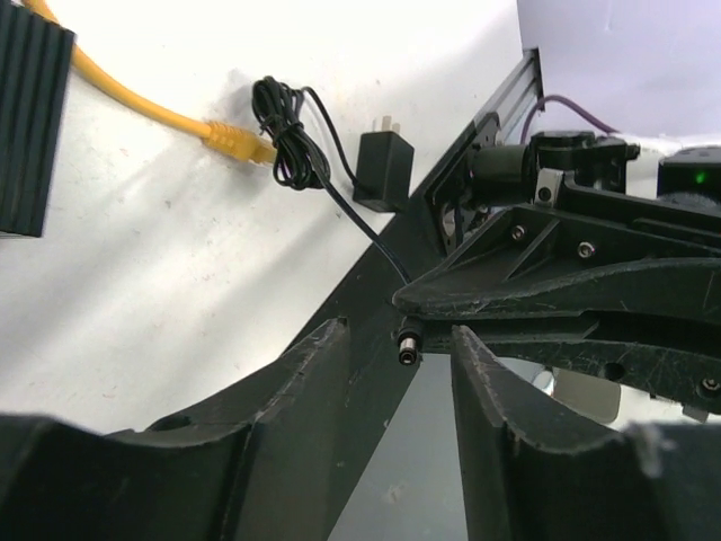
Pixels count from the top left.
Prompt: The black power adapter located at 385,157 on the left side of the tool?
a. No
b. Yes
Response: b.

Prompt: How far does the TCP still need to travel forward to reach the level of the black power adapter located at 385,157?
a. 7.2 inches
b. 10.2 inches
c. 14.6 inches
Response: a.

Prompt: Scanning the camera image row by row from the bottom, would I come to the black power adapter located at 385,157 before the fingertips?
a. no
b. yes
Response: a.

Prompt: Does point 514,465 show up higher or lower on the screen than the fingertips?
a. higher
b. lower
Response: b.

